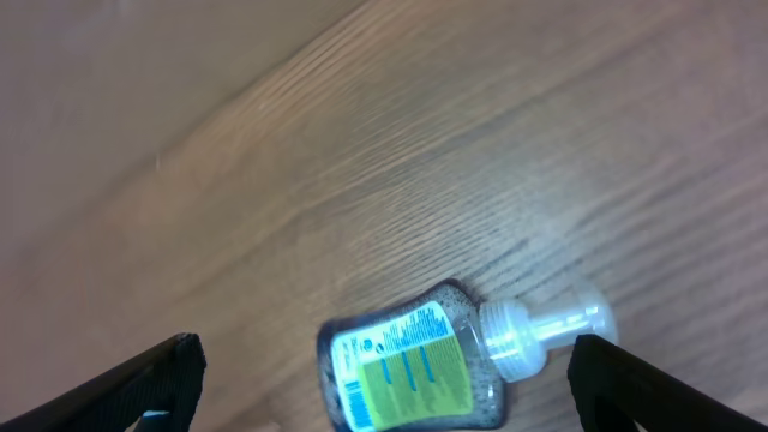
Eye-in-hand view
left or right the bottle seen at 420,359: right
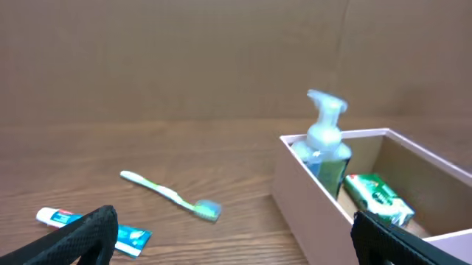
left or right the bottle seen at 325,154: right
